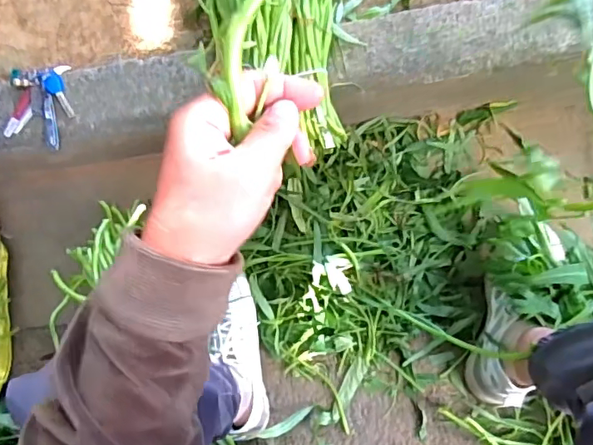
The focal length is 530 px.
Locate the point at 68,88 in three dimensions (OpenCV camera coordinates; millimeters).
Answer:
(-311, -180, 702)

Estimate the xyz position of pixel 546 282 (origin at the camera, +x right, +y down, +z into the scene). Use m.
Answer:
(0.287, 0.073, 0.643)

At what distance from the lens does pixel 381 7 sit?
29.97 inches

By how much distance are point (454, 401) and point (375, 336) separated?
141 millimetres

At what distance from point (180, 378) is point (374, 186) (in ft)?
1.852

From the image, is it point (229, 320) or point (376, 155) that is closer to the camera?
point (229, 320)

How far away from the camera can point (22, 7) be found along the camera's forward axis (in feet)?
2.648

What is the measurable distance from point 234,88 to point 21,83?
21.89 inches

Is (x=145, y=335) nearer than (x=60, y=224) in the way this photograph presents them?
Yes

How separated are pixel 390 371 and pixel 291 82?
0.574 metres

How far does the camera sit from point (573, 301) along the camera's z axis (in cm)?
64.2

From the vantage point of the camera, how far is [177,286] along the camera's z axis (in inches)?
9.17

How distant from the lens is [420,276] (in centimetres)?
76.8

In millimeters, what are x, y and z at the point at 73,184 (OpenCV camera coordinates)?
(-341, -56, 778)

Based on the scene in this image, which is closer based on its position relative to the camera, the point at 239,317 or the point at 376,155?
the point at 239,317

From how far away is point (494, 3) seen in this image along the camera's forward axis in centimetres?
69.0

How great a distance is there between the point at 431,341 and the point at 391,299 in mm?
84

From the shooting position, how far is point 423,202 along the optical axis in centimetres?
79.2

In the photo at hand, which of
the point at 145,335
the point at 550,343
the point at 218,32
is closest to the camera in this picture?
the point at 145,335

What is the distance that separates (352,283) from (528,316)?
219 millimetres

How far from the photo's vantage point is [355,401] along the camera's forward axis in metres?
0.760

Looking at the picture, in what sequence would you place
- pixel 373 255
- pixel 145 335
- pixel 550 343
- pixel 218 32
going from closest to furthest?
pixel 145 335
pixel 550 343
pixel 218 32
pixel 373 255

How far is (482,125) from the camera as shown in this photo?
32.11 inches
